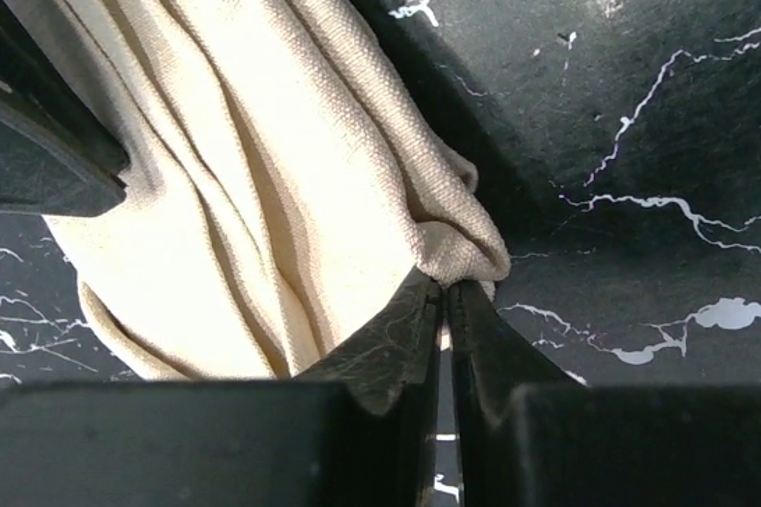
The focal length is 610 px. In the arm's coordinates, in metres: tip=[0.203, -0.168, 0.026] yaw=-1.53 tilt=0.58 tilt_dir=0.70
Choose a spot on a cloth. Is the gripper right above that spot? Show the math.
Cloth: pixel (294, 178)
Spot straight below the gripper: (465, 247)
Offset right in the image ≈ -0.046 m
Offset up in the image ≈ 0.016 m
Image right, in the arm's axes = (cos(yaw), sin(yaw)) = (cos(-1.53), sin(-1.53)) = (0.041, -0.999)
Image up, in the arm's axes = (-sin(yaw), cos(yaw)) = (0.999, 0.041)
Move = offset right * image right + offset up * image up = -0.046 * (0.041, -0.999) + 0.016 * (0.999, 0.041) = (0.014, 0.047) m
New position = tip + move = (0.203, -0.168) + (0.014, 0.047) = (0.217, -0.121) m
Length of the move = sqrt(0.014^2 + 0.047^2) = 0.049 m
Lined up (within 0.02 m)? 0.049 >= 0.02, so no
